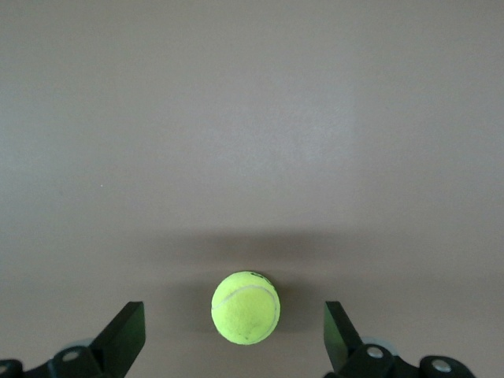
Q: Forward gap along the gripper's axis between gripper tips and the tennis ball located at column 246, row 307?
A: 10.4 centimetres
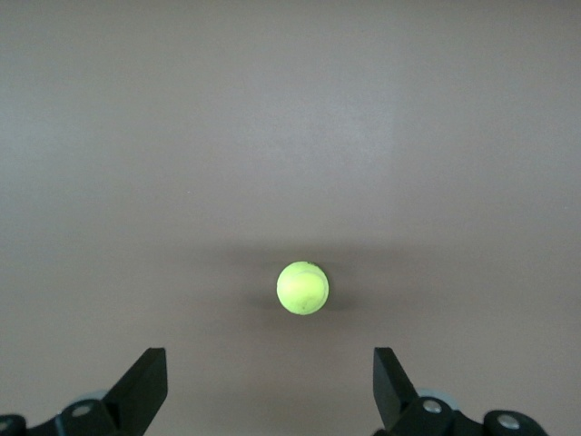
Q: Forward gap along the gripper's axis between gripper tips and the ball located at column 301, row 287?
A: 25.9 centimetres
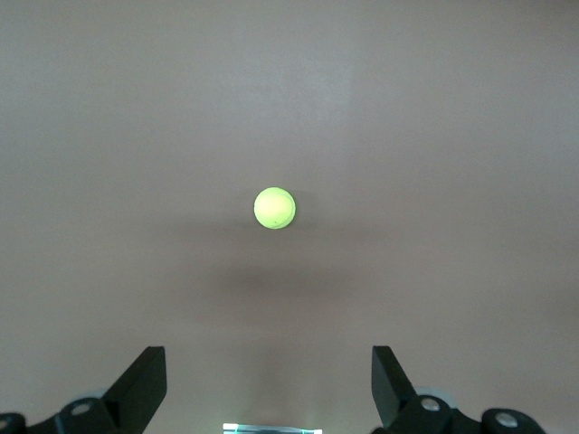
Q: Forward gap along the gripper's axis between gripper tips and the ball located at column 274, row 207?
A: 38.3 centimetres
